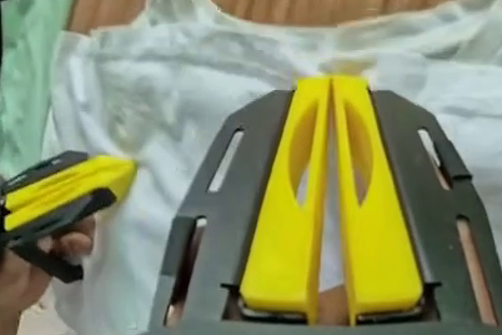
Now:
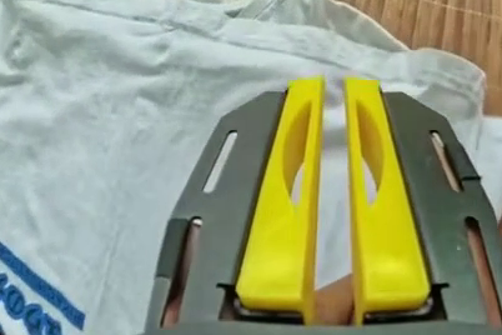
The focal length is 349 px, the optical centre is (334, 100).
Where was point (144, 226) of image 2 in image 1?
out of view
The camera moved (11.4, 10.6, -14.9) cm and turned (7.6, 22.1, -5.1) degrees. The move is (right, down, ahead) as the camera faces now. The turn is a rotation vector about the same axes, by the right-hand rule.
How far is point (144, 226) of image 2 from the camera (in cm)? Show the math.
Same point in image 1: out of view, so can't triangulate
Estimated depth ≈ 29.5 cm
